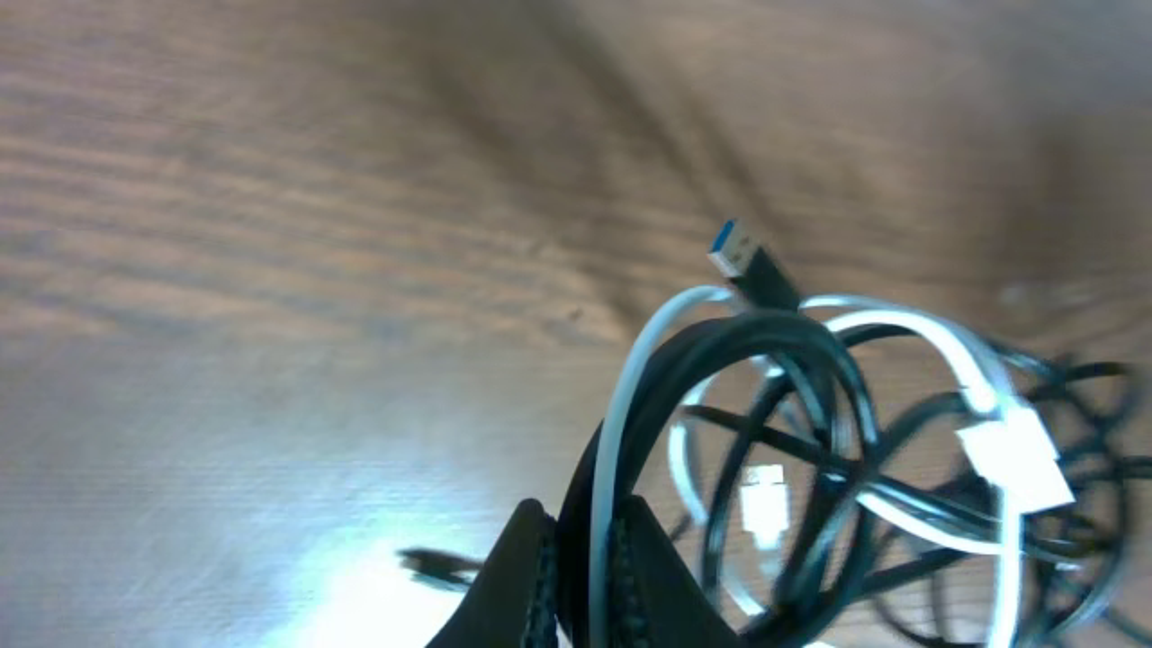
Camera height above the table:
0.27 m
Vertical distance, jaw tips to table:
0.18 m
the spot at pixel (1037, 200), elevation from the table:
0.00 m
